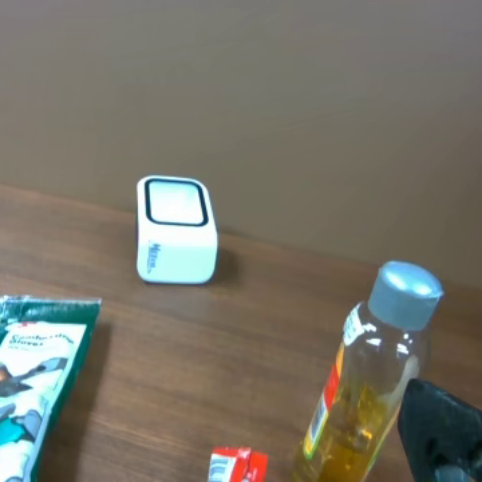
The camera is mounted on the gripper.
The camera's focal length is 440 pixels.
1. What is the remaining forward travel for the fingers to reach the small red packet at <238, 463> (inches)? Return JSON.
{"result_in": 4.0}
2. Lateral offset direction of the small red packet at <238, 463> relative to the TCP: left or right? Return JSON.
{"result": "right"}
